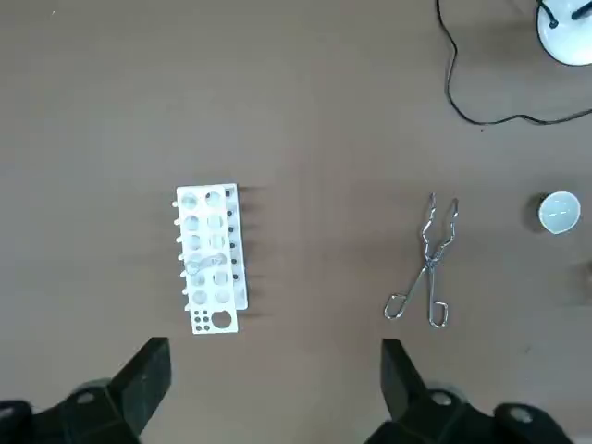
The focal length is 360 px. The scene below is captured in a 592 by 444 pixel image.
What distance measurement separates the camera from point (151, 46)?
1.873 feet

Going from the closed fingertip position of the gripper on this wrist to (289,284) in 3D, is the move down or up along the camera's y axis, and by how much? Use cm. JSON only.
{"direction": "down", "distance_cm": 5.0}

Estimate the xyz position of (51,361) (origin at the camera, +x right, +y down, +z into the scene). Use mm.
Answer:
(-463, 252, 669)

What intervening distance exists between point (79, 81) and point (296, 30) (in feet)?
1.194

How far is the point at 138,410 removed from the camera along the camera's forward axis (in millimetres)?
114

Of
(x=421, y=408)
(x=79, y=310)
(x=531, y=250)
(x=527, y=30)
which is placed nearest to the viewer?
(x=421, y=408)

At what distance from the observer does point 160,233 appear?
622mm

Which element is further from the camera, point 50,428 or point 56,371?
point 56,371

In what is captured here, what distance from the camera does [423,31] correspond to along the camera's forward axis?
55.7 cm

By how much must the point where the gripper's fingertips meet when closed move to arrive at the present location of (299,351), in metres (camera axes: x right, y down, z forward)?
(0.011, 0.175, 0.496)

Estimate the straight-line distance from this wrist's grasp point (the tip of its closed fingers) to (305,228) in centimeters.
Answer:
46.1

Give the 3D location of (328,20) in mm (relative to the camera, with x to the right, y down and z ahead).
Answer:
(49, -323, 557)

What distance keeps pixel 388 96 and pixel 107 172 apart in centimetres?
48.3

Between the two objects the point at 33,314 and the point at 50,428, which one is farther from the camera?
the point at 33,314

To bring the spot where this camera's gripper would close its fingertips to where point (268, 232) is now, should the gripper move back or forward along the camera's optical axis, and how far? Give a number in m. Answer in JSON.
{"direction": "forward", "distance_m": 0.461}

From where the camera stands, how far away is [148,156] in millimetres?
600

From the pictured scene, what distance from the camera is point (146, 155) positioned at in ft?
1.969

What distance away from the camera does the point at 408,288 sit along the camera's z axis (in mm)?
626

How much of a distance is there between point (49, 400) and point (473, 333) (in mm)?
804

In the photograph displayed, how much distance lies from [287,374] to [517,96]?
24.15 inches

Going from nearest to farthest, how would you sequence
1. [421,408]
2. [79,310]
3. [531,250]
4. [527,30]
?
1. [421,408]
2. [527,30]
3. [531,250]
4. [79,310]

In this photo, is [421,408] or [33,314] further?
[33,314]

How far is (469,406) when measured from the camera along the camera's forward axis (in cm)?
10.0

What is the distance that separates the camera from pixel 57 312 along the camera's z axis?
652mm

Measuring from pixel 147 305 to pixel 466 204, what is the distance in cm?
58.4

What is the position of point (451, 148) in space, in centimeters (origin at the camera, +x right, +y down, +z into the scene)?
(25.2, -12.9, 58.5)

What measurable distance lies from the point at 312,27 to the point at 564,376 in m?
0.752
